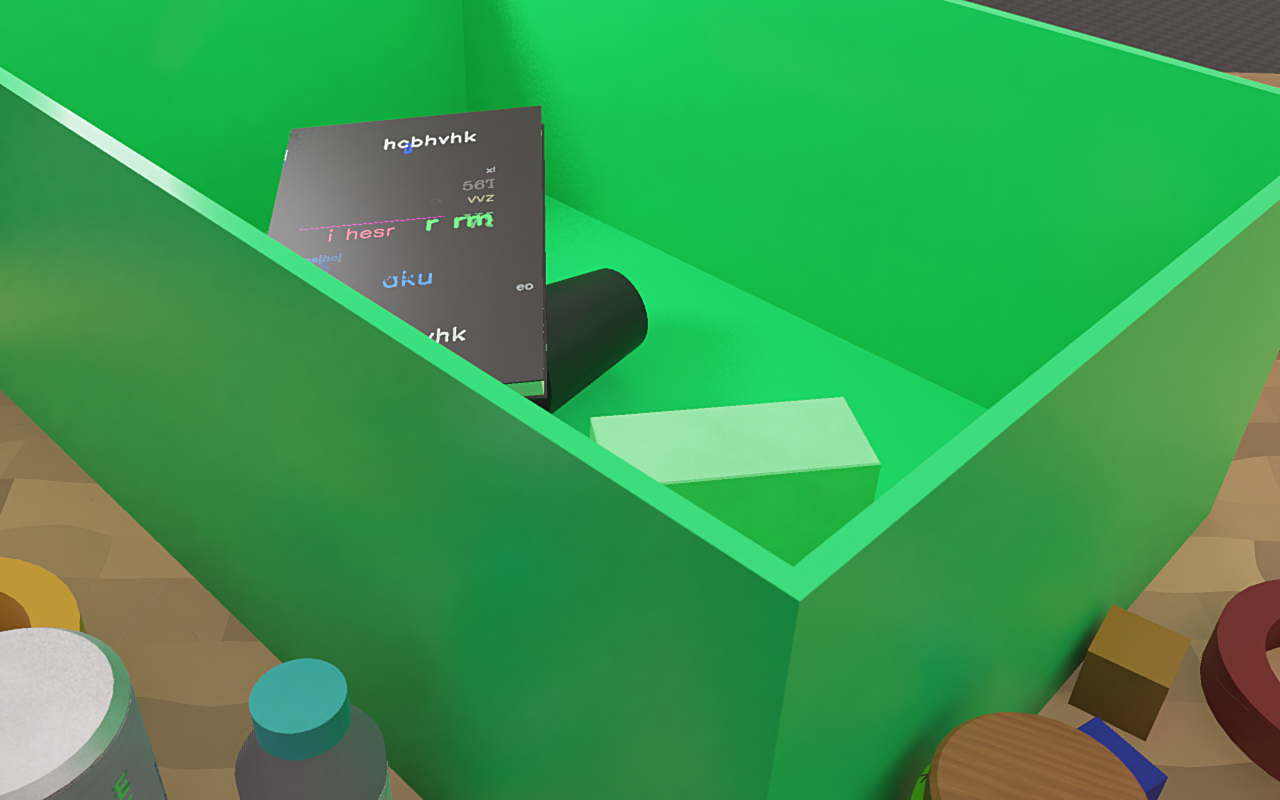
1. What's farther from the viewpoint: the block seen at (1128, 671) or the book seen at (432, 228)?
the book
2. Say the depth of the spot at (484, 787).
414 millimetres
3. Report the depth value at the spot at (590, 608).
314 millimetres
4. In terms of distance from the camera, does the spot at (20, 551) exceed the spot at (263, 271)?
yes
